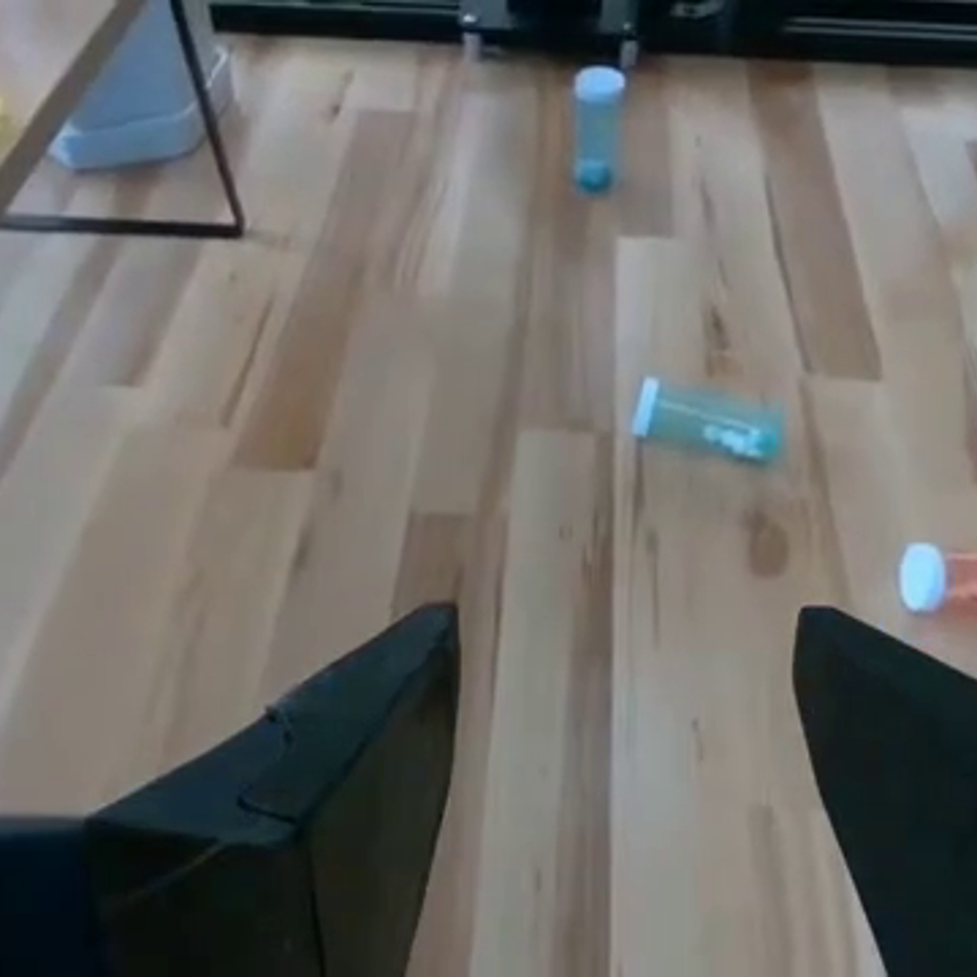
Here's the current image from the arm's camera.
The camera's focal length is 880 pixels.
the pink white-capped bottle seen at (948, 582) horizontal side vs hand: Right
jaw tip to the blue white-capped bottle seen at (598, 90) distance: 43.0 cm
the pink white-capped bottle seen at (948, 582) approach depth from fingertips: 21.5 cm
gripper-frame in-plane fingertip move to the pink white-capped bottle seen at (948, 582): 13.9 cm right; 9.4 cm down
